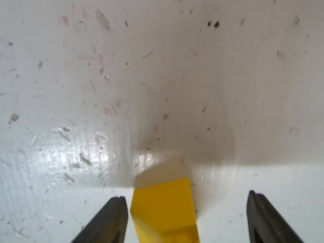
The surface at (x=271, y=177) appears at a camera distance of 121 millimeters.
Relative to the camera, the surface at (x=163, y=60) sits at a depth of 93 millimeters.
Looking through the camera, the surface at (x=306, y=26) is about 89 millimeters away.
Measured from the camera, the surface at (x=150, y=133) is 107 millimeters away.
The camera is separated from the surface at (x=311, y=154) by 116 millimeters.
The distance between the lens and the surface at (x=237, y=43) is 91 millimeters.
